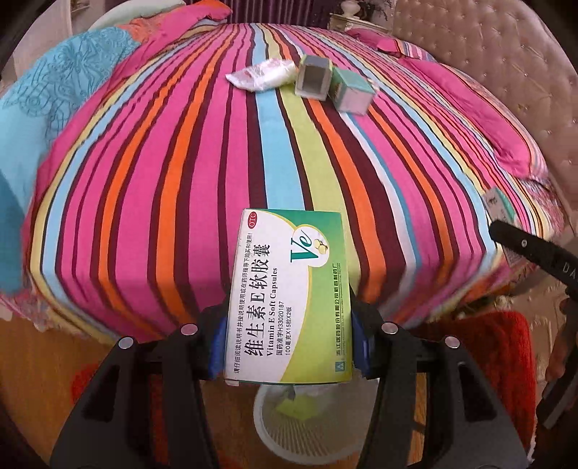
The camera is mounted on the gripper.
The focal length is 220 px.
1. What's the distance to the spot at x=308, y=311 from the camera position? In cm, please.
8.7 centimeters.
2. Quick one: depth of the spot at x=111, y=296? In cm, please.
14.7 centimeters.
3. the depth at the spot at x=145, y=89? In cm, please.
28.3 centimeters.
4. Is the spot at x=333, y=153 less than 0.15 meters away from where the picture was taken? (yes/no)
No.
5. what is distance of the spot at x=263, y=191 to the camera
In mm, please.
188 millimeters.
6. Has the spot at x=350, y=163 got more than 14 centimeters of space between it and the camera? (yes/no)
Yes.
